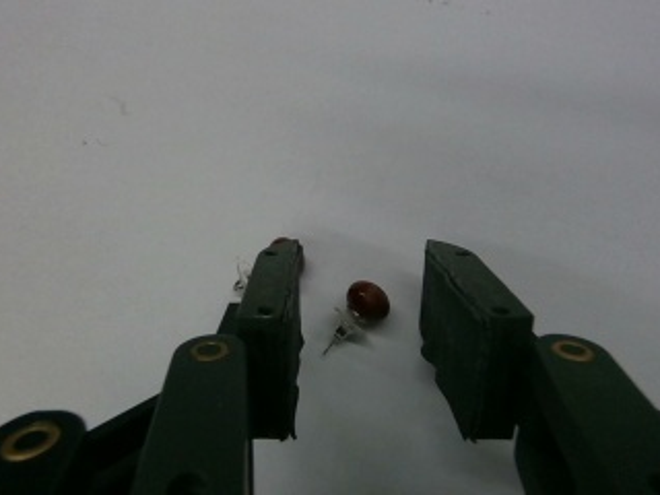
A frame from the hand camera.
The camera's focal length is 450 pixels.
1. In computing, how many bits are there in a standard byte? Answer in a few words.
Eight bits
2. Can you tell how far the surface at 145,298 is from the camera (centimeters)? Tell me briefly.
The surface at 145,298 sits about 12.5 centimetres away.
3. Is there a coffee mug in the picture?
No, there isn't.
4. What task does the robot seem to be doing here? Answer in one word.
Grasping
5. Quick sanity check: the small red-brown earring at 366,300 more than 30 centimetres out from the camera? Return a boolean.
false
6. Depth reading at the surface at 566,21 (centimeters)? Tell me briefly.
14.7 centimetres from the camera.
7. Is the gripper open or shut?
The gripper is open, with a gap between its two fingers.
